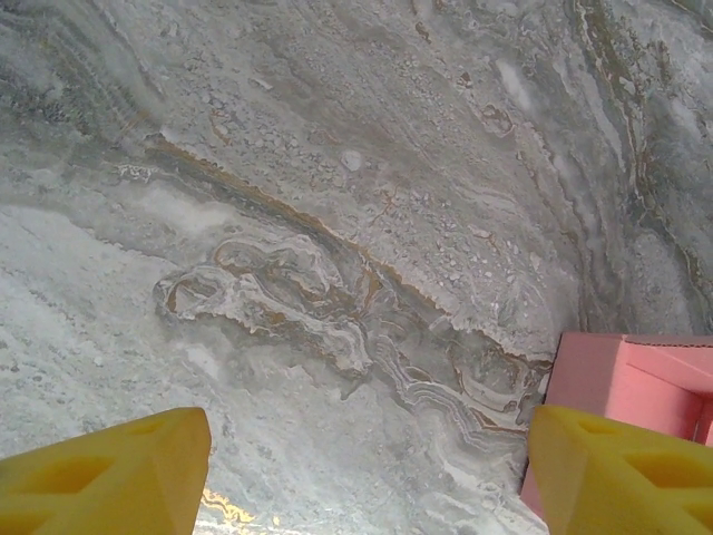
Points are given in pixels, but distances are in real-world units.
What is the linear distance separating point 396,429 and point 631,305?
18.5 centimetres

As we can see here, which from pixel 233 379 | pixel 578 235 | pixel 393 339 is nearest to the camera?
pixel 233 379

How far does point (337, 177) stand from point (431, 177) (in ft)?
0.175

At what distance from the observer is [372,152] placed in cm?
22.0

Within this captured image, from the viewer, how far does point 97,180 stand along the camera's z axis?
174 millimetres

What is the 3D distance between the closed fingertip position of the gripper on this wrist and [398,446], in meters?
0.144

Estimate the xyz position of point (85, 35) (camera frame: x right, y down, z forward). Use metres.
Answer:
(-0.110, -0.093, 0.173)

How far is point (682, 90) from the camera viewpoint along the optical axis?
31.2 centimetres

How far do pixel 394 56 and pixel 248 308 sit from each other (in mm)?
147

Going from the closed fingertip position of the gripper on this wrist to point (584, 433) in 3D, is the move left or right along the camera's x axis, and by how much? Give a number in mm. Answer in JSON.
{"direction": "right", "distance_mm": 37}

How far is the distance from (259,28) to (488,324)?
19.1cm

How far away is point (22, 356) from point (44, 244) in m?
0.043

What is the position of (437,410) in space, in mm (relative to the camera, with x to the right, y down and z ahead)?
(40, 76, 233)

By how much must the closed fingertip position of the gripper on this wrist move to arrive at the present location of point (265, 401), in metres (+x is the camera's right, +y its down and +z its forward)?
(-0.045, 0.026, 0.106)

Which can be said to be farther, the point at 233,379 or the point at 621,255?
the point at 621,255

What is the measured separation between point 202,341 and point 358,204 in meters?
0.096

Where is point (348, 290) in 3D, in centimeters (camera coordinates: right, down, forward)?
(-0.7, 1.1, 21.5)

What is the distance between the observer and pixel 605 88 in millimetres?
282

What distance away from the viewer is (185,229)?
0.187 m

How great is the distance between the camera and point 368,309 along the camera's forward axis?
0.717 ft

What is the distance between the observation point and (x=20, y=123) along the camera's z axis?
0.540 ft

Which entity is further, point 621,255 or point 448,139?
point 621,255

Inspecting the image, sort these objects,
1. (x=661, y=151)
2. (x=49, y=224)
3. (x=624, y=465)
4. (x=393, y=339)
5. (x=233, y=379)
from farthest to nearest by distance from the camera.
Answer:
(x=661, y=151)
(x=393, y=339)
(x=233, y=379)
(x=49, y=224)
(x=624, y=465)

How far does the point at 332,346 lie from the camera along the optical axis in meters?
0.211

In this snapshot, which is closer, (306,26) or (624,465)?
(624,465)

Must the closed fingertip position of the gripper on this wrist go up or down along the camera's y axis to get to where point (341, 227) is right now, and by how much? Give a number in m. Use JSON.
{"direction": "up", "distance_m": 0.055}

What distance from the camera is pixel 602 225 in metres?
0.281
